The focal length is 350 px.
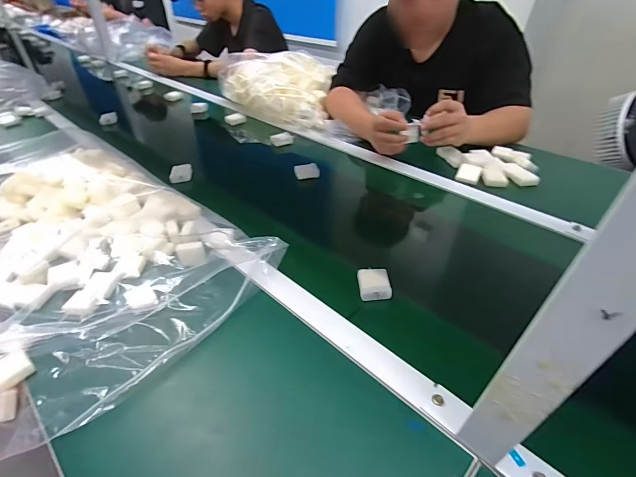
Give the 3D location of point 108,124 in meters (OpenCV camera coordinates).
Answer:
(-0.721, -0.387, 1.171)

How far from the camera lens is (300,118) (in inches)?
40.50

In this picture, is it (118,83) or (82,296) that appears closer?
(82,296)

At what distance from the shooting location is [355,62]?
109.8cm

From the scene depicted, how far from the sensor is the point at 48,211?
2.164 ft

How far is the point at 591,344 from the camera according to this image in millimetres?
227

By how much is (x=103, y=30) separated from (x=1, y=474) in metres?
2.074

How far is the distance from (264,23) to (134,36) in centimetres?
87.7

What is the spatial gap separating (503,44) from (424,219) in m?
1.019

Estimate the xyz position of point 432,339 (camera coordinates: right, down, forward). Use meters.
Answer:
(0.164, 0.147, 0.509)

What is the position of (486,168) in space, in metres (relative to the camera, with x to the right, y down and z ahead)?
(0.357, -0.146, 0.784)

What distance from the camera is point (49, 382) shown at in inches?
15.48

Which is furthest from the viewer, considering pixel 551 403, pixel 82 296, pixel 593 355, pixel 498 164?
pixel 498 164

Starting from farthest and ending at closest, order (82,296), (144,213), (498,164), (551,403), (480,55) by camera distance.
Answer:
(480,55), (498,164), (144,213), (82,296), (551,403)

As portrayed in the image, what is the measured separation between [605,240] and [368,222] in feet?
3.561

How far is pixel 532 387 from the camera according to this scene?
10.53 inches

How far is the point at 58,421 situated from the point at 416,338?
1.522 ft

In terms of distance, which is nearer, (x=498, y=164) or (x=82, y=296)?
(x=82, y=296)

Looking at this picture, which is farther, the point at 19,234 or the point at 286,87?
the point at 286,87

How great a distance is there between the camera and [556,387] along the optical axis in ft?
0.837

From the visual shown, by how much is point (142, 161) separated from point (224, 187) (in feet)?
1.416

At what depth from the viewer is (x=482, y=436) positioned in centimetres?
32.8

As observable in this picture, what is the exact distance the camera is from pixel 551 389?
0.259 metres
